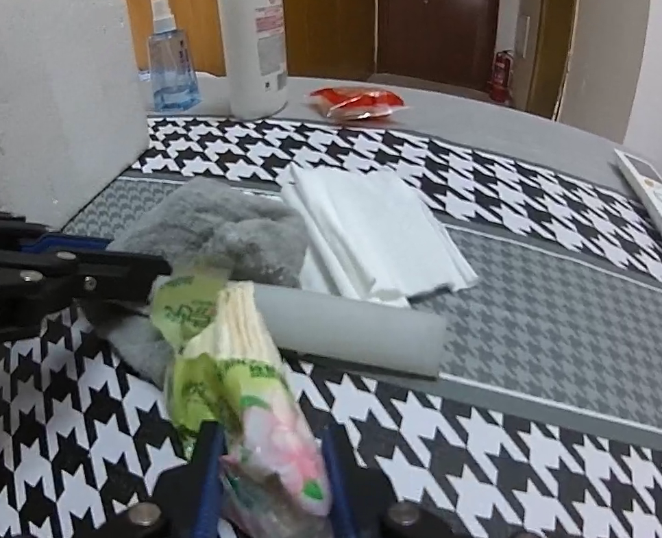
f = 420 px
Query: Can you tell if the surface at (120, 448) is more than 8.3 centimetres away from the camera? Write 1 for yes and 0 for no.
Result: 1
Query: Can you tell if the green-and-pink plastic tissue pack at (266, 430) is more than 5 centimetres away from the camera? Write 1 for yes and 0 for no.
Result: 1
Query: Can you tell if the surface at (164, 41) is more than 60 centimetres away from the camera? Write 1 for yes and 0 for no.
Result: 0
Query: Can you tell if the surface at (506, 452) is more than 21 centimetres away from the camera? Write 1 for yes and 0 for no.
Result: 0
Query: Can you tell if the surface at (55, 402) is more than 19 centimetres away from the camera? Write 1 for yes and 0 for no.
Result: 0
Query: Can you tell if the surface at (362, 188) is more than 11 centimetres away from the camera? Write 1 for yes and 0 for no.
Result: 1
